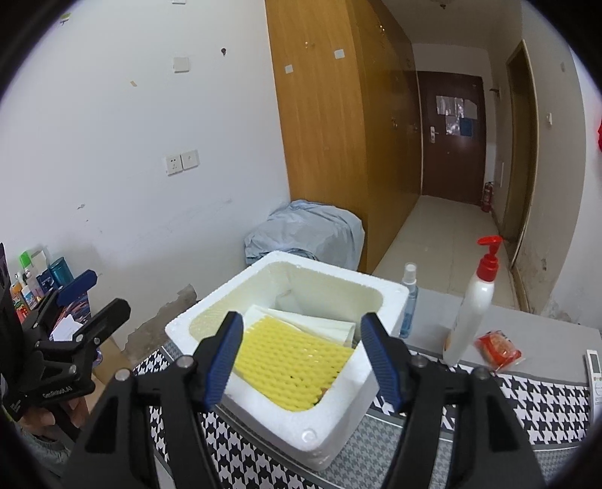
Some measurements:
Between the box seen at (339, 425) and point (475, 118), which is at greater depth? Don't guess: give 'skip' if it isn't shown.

Point (475, 118)

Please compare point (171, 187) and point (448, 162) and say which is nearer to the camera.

Point (171, 187)

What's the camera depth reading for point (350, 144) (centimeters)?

119.3 cm

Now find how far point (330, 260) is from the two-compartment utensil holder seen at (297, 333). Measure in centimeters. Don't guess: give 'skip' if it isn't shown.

skip

